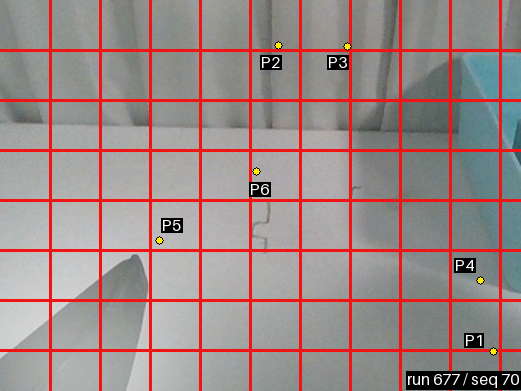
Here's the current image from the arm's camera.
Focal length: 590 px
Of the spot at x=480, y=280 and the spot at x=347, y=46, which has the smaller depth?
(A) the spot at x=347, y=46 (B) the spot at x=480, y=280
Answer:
(B)
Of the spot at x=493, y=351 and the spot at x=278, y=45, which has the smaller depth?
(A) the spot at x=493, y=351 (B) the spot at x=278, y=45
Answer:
(A)
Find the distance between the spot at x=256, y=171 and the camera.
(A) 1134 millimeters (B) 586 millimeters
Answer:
(B)
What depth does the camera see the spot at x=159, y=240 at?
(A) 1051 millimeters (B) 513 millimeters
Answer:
(B)
